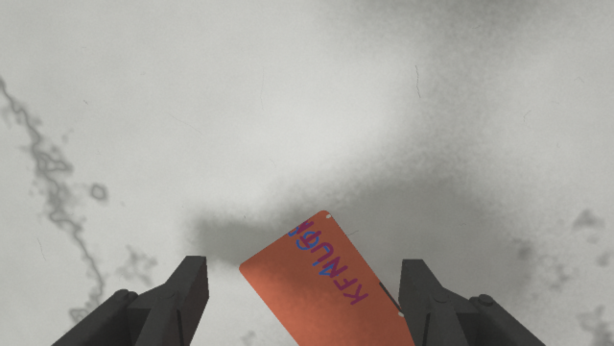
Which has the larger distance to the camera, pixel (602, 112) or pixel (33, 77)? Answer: pixel (33, 77)
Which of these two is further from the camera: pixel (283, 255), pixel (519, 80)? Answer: pixel (283, 255)
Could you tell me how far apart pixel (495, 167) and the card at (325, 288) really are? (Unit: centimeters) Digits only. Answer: 9.3
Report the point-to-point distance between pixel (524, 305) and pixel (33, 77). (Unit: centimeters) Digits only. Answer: 24.8
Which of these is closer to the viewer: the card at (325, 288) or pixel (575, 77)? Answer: pixel (575, 77)
